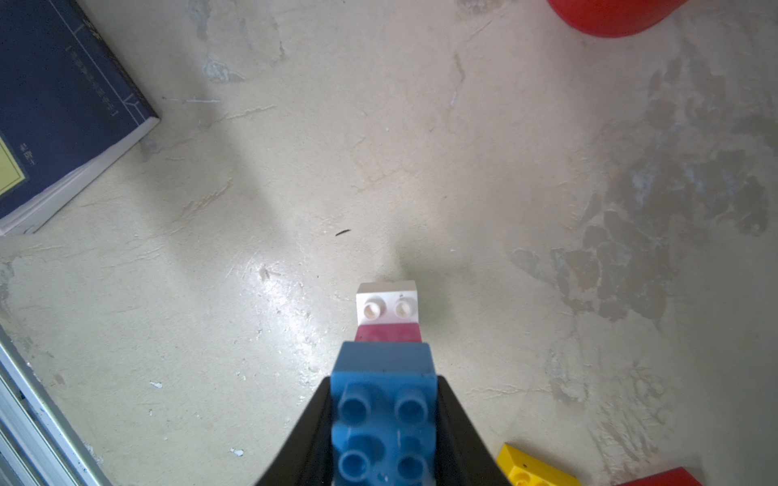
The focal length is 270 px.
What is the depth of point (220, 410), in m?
0.217
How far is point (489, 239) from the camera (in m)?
0.196
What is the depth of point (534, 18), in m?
0.179
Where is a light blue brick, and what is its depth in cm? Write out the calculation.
Location: (385, 378)
Endpoints: (334, 413), (435, 413)
Span in the image = 435 - 334 = 101 px
Real span ≈ 2.9 cm
Depth = focal length * real span / span in the image = 270 * 2.9 / 101 = 7.8 cm
